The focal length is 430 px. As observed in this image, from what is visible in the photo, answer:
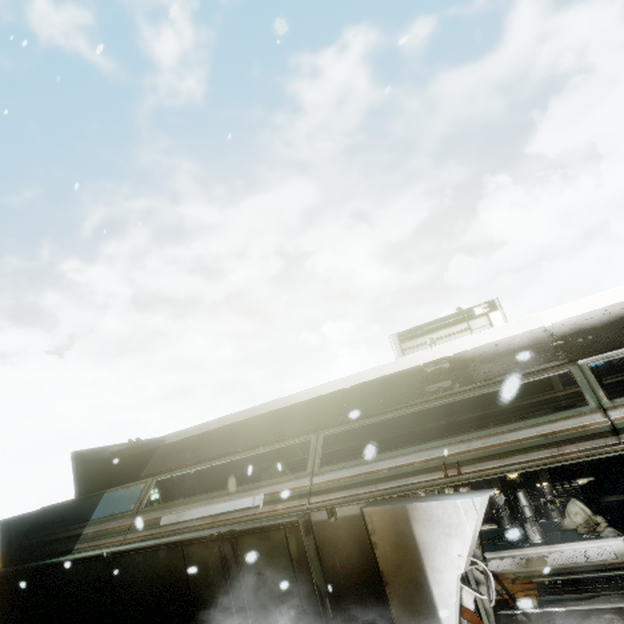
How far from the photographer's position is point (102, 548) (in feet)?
22.9

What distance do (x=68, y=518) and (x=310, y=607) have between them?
19.3 feet

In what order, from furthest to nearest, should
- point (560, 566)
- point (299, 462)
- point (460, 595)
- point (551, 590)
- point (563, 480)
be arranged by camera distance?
point (299, 462), point (563, 480), point (560, 566), point (551, 590), point (460, 595)

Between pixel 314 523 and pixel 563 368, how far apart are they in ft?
12.0

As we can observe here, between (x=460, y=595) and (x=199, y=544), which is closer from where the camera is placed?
(x=460, y=595)

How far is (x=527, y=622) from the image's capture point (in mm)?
7784

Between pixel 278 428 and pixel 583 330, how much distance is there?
5377mm

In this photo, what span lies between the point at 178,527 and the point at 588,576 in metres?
8.24

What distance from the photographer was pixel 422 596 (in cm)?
436

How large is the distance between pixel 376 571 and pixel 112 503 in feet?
17.9

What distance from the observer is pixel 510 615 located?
8.14m

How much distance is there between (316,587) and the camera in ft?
17.0

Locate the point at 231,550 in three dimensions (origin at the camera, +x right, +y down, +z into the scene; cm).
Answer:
(-111, 326, 569)

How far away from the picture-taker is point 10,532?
8471mm

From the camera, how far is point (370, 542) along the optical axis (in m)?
4.80

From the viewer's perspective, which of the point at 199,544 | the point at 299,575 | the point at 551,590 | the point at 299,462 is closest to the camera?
the point at 299,575

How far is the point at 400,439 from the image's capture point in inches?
479

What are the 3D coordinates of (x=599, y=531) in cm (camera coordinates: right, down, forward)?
(629, 489, 976)

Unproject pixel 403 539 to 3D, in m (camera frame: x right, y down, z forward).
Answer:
(0.94, 2.41, 4.51)

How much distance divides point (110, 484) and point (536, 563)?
1098 centimetres

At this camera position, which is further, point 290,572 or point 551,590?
point 551,590

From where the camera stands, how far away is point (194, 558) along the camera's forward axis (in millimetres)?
5928

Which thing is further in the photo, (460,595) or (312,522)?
(312,522)
